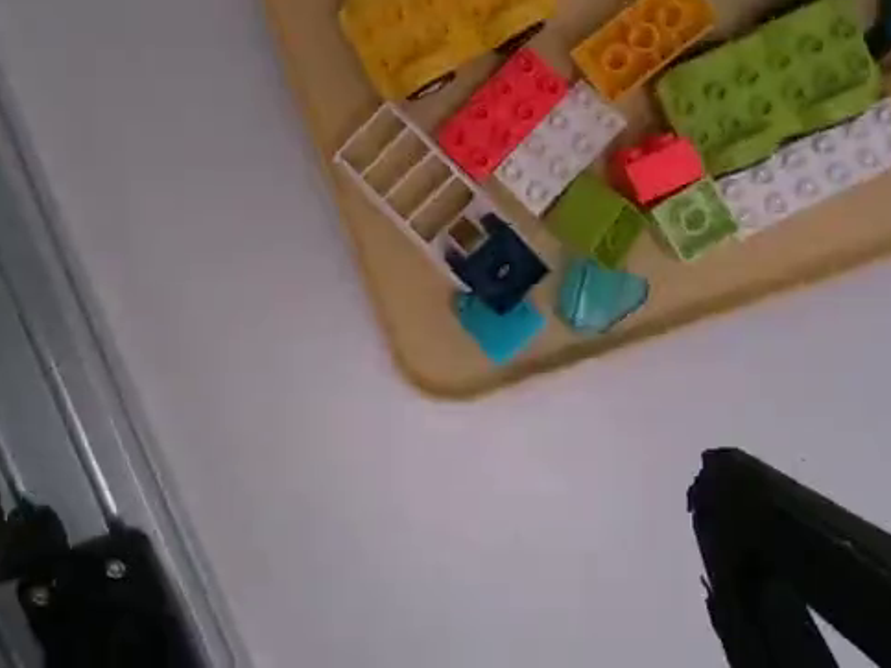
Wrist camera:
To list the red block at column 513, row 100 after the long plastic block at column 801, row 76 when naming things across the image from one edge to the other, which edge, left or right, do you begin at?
Right
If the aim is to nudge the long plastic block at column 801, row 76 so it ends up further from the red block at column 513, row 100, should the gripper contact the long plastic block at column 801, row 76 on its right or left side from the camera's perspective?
Left
